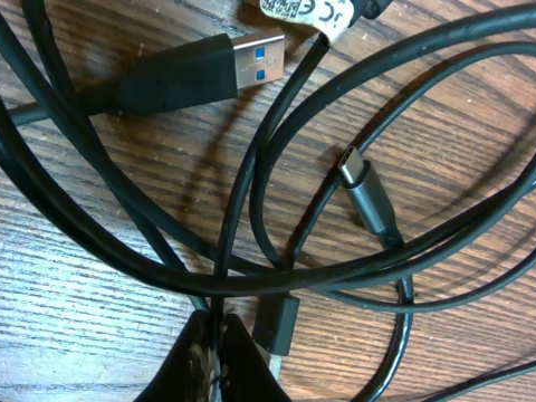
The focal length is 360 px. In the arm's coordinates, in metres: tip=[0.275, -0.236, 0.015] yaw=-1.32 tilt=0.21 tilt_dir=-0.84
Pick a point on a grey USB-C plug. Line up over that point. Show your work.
Grey USB-C plug: at (366, 192)
Spot straight below the gripper: (202, 278)
Error right in the picture ≈ 0.045 m
Error up in the picture ≈ 0.032 m
Picture right, in the arm's axes = (cos(yaw), sin(yaw)) = (cos(-1.32), sin(-1.32)) = (0.248, -0.969)
Picture up, in the arm's axes = (-sin(yaw), cos(yaw)) = (0.969, 0.248)
Move = error right * picture right + error up * picture up = 0.045 * (0.248, -0.969) + 0.032 * (0.969, 0.248) = (0.042, -0.036) m
Target = tip + move = (0.275, -0.236) + (0.042, -0.036) = (0.317, -0.272) m
Distance to move = sqrt(0.042^2 + (-0.036)^2) = 0.055 m
Lined up to begin with (within 0.02 m)? 0.055 >= 0.02, so no
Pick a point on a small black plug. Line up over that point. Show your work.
Small black plug: at (277, 322)
Spot straight below the gripper: (202, 278)
Error right in the picture ≈ 0.021 m
Error up in the picture ≈ -0.010 m
Picture right, in the arm's axes = (cos(yaw), sin(yaw)) = (cos(-1.32), sin(-1.32)) = (0.248, -0.969)
Picture up, in the arm's axes = (-sin(yaw), cos(yaw)) = (0.969, 0.248)
Move = error right * picture right + error up * picture up = 0.021 * (0.248, -0.969) + (-0.010) * (0.969, 0.248) = (-0.004, -0.023) m
Target = tip + move = (0.275, -0.236) + (-0.004, -0.023) = (0.271, -0.259) m
Distance to move = sqrt((-0.004)^2 + (-0.023)^2) = 0.023 m
Lined up to begin with (within 0.02 m)? 0.023 >= 0.02, so no
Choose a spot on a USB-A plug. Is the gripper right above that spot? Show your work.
USB-A plug: at (195, 68)
Spot straight below the gripper: (202, 278)
Error right in the picture ≈ -0.003 m
Error up in the picture ≈ 0.064 m
Picture right, in the arm's axes = (cos(yaw), sin(yaw)) = (cos(-1.32), sin(-1.32)) = (0.248, -0.969)
Picture up, in the arm's axes = (-sin(yaw), cos(yaw)) = (0.969, 0.248)
Move = error right * picture right + error up * picture up = -0.003 * (0.248, -0.969) + 0.064 * (0.969, 0.248) = (0.061, 0.019) m
Target = tip + move = (0.275, -0.236) + (0.061, 0.019) = (0.336, -0.217) m
Distance to move = sqrt(0.061^2 + 0.019^2) = 0.064 m
Lined up (within 0.02 m)? 0.064 >= 0.02, so no
